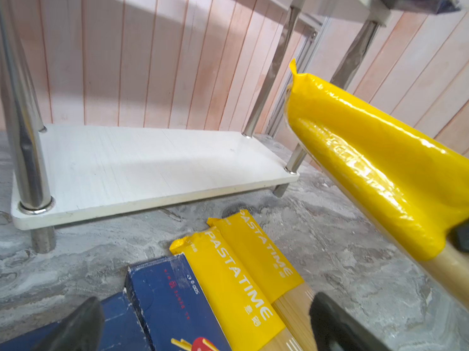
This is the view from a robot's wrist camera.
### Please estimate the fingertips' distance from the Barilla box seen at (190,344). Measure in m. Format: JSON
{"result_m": 0.124}

